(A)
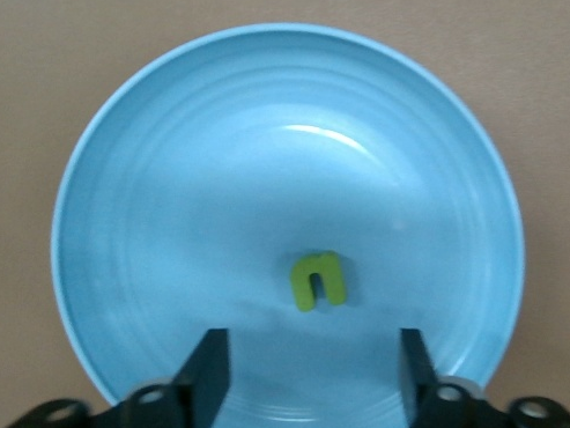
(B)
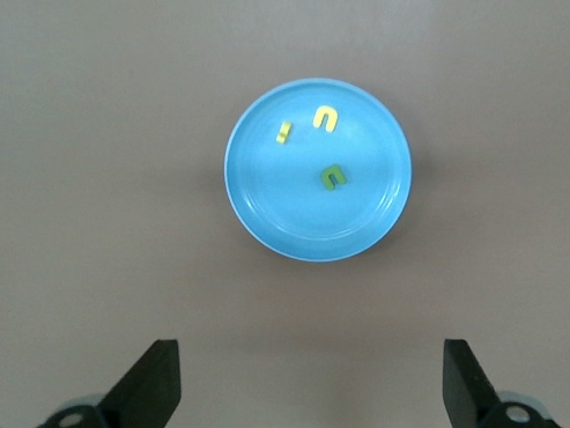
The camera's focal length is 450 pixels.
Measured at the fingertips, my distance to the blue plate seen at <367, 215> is thirty-four centimetres.
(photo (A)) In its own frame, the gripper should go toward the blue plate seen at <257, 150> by three centimetres left and seven centimetres up.
